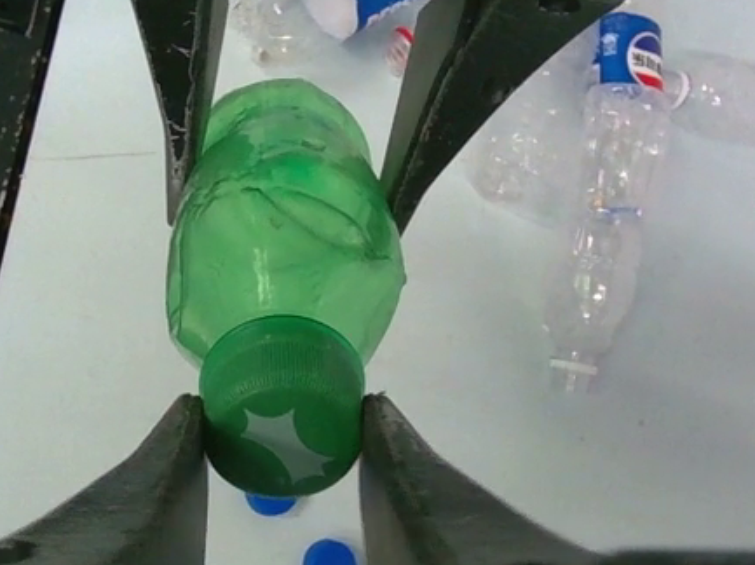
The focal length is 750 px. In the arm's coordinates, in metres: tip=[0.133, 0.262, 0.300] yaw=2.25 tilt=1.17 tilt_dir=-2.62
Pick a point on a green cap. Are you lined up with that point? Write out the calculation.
Green cap: pixel (279, 370)
Going straight down, the gripper lands at: (285, 410)
Error right in the image ≈ -0.007 m
Error up in the image ≈ 0.003 m
Image right, in the arm's axes = (cos(yaw), sin(yaw)) = (cos(2.25), sin(2.25)) = (-0.628, 0.778)
Image up, in the arm's axes = (-sin(yaw), cos(yaw)) = (-0.778, -0.628)
Move = error right · image right + error up · image up = -0.007 · (-0.628, 0.778) + 0.003 · (-0.778, -0.628) = (0.002, -0.007) m
Target = tip + move = (0.133, 0.262) + (0.002, -0.007) = (0.135, 0.255) m
Distance to move = √(0.002² + (-0.007)²) = 0.007 m
Lined up (within 0.02 m)? 0.007 < 0.02, so yes
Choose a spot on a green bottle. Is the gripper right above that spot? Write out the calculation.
Green bottle: pixel (285, 241)
Going straight down, the gripper lands at: (285, 410)
Error right in the image ≈ 0.000 m
Error up in the image ≈ 0.036 m
Image right, in the arm's axes = (cos(yaw), sin(yaw)) = (cos(2.25), sin(2.25)) = (-0.628, 0.778)
Image up, in the arm's axes = (-sin(yaw), cos(yaw)) = (-0.778, -0.628)
Move = error right · image right + error up · image up = 0.000 · (-0.628, 0.778) + 0.036 · (-0.778, -0.628) = (-0.028, -0.023) m
Target = tip + move = (0.133, 0.262) + (-0.028, -0.023) = (0.105, 0.239) m
Distance to move = √((-0.028)² + (-0.023)²) = 0.036 m
Lined up (within 0.02 m)? 0.036 ≥ 0.02, so no
